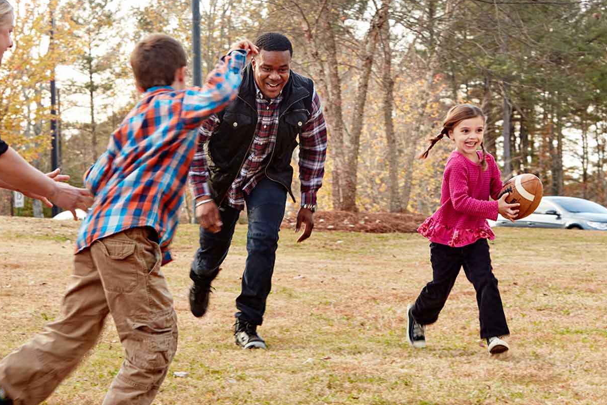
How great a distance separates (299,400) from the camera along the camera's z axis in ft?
15.2

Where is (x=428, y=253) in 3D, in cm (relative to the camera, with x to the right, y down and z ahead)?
(215, 88, 1528)

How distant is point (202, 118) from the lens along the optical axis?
3.58 m

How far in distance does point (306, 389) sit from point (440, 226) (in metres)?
1.73

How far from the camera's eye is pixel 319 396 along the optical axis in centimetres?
472

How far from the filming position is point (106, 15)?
144 ft

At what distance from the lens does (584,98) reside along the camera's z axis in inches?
1550

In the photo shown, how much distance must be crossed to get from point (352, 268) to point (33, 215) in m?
31.1

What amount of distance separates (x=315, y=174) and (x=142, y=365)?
297 cm

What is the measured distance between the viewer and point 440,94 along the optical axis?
37.7 m

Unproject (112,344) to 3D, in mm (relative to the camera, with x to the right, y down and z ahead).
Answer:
(-1348, 1006, 6109)

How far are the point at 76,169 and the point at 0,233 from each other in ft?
104

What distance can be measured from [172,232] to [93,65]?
4184cm

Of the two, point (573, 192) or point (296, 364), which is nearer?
point (296, 364)

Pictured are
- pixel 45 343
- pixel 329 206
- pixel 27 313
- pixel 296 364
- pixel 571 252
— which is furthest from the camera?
pixel 329 206

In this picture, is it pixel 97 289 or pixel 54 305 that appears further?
pixel 54 305

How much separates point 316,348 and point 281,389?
4.55ft

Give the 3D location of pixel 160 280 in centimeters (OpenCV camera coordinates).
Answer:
(-60, 32, 362)

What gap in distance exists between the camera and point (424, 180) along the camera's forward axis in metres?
42.9

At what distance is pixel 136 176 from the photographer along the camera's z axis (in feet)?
11.5

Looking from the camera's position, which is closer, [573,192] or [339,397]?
[339,397]

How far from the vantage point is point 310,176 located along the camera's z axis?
6.28 m

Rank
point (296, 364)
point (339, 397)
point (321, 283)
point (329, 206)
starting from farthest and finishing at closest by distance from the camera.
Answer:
1. point (329, 206)
2. point (321, 283)
3. point (296, 364)
4. point (339, 397)
